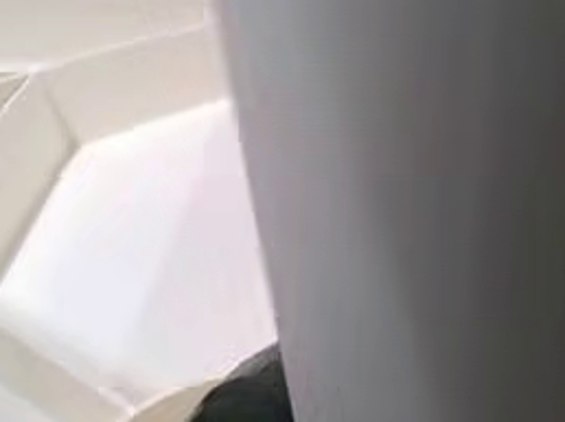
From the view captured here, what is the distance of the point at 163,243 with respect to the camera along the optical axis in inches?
10.94

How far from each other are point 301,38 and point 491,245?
18 mm

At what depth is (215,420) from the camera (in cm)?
6.9

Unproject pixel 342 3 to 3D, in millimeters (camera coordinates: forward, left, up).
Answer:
(52, -4, 12)

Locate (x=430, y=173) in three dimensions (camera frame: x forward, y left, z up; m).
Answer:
(0.054, -0.009, 0.002)

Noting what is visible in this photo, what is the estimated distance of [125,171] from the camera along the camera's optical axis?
1.012 feet

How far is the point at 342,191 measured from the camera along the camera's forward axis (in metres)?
0.059

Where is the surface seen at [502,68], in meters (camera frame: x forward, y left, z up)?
(0.048, -0.012, 0.008)

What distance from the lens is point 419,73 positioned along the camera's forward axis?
0.167 ft

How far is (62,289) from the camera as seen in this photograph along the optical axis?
0.878ft

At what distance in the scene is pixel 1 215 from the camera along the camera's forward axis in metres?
0.295

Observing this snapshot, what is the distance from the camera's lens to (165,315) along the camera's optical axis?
9.92 inches

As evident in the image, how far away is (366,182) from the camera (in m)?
0.057
